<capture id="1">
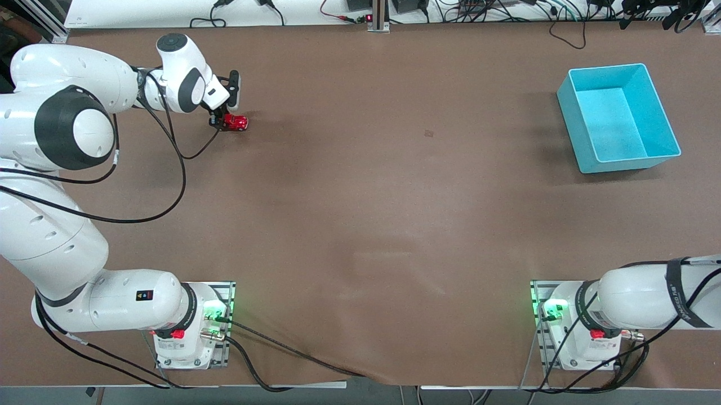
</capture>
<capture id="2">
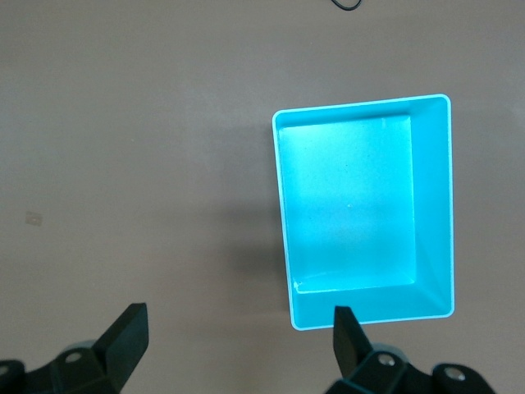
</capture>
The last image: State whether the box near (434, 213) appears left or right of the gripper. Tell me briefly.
With the gripper as reference, the box near (434, 213) sits to the right.
